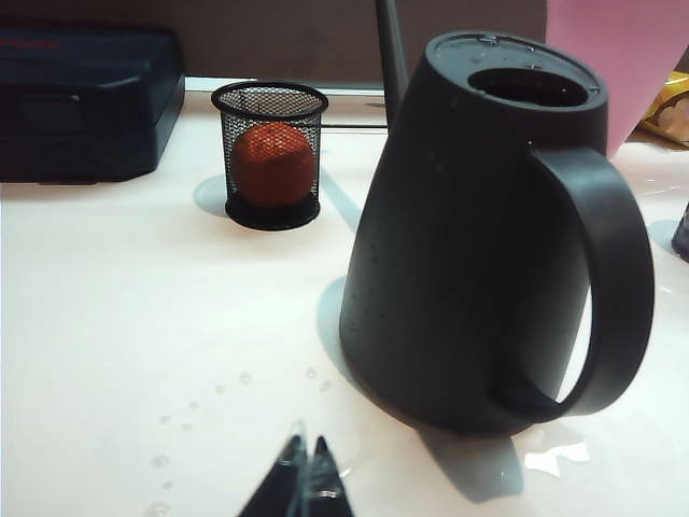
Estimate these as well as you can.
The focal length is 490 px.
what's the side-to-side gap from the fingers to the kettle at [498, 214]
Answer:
right by 67 millimeters
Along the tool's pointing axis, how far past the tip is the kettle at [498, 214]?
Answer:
119 millimeters
